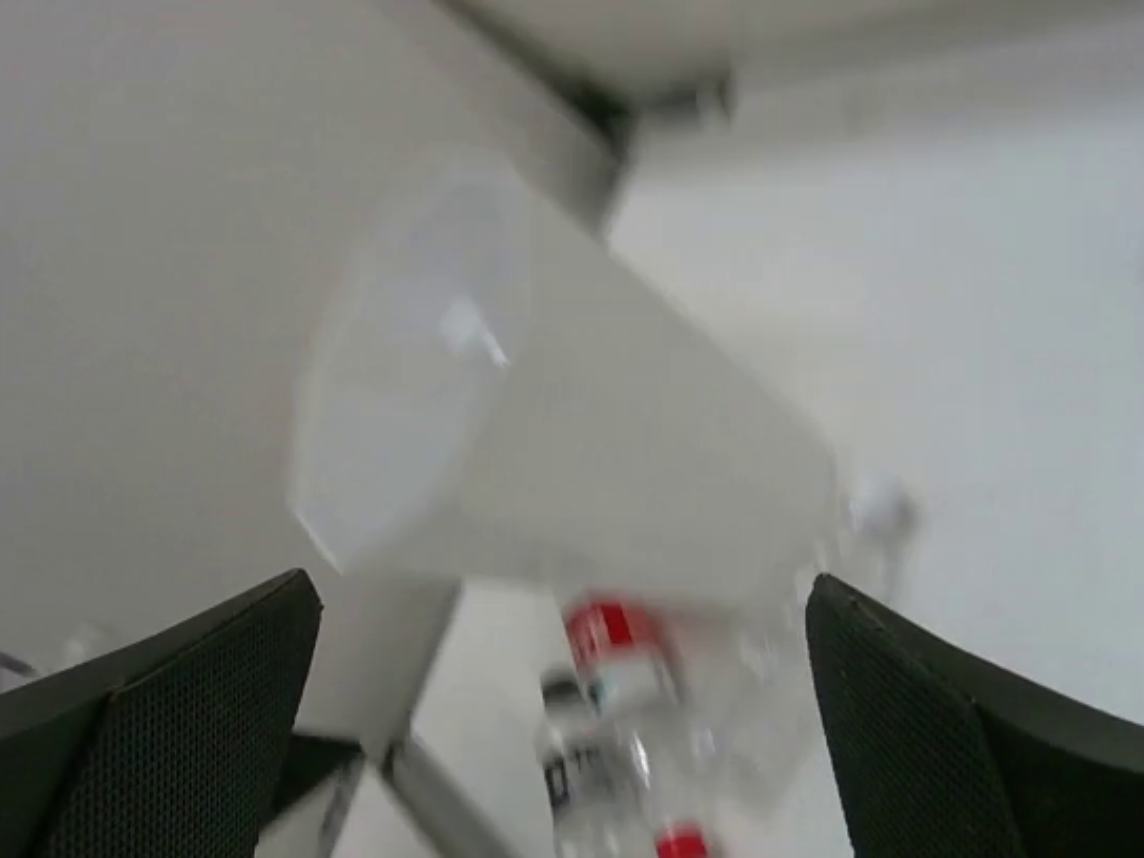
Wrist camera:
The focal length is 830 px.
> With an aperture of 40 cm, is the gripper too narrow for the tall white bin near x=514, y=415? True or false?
False.
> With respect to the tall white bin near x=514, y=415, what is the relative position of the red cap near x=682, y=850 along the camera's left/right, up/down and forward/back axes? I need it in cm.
Right: 8.9 cm, down: 25.4 cm, forward: 14.7 cm.
